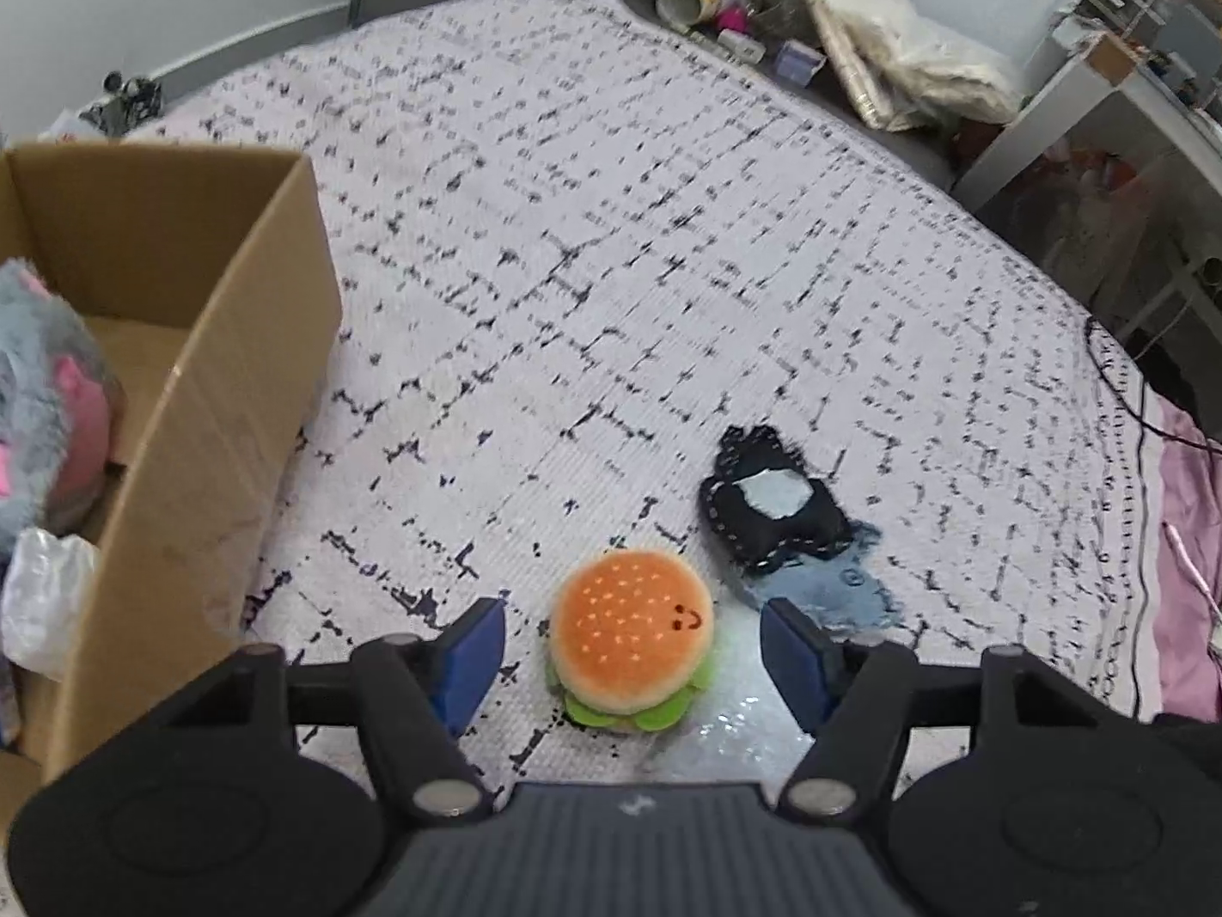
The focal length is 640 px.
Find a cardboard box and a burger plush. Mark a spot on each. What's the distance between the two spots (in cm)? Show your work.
Cardboard box: pixel (192, 255), depth ≈ 18.7 cm
Burger plush: pixel (631, 635), depth ≈ 18.0 cm
Gap in the image plane ≈ 20.6 cm
Depth gap = 18.7 − 18.0 = 0.7 cm
Straight-line distance = √(gap in the image plane² + depth gap²) = √(20.6² + 0.7²) = 20.6 cm
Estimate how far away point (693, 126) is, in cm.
41.6
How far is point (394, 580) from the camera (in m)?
0.20
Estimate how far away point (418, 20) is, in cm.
40.6
